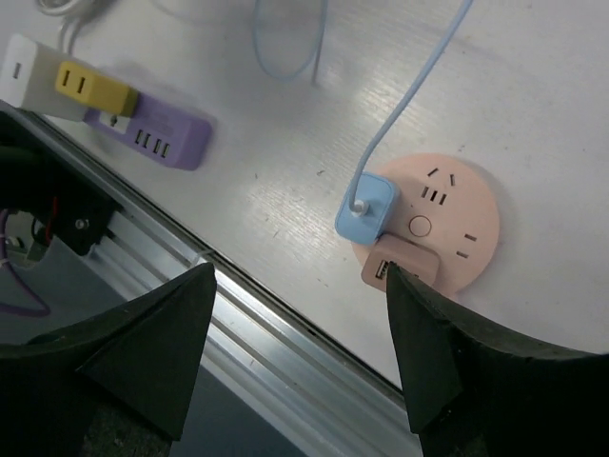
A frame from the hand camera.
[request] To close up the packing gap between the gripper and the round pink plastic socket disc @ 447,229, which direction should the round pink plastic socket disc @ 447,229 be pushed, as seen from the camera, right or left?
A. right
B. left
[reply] B
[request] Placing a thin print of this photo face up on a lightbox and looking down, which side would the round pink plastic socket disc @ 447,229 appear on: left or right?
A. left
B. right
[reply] B
